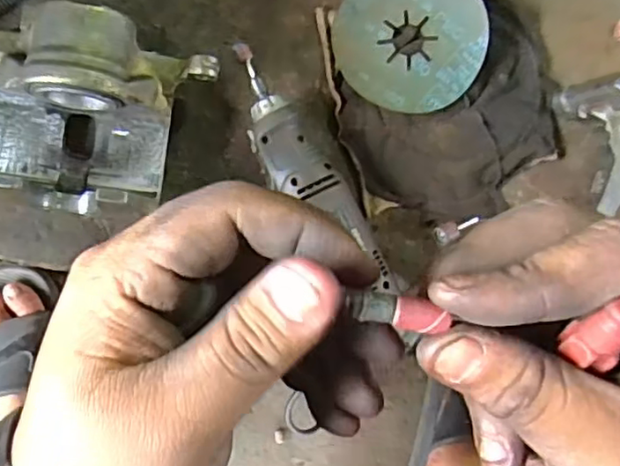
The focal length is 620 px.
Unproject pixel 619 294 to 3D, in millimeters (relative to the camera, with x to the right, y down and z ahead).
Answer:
(65, 14, 147)

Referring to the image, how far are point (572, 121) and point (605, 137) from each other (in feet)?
0.086

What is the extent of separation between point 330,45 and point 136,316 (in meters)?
0.374

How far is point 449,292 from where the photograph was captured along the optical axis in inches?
6.01

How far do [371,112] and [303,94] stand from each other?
52 millimetres

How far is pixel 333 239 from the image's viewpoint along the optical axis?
0.155 meters

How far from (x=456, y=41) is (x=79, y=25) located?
0.898 feet

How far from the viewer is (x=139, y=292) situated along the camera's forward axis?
5.71 inches

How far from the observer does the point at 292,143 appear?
433 millimetres

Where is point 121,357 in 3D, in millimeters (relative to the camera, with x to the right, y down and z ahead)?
(-46, 30, 142)

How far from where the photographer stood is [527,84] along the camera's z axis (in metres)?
0.510

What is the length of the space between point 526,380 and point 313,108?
0.353 m

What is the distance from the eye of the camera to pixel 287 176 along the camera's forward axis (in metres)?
0.430

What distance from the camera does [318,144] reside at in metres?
0.476

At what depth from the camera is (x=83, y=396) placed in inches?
5.42

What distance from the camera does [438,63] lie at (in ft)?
1.605

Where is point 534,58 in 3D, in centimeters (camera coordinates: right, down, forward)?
(16.4, -13.2, 51.4)

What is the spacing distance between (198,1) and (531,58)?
257 mm
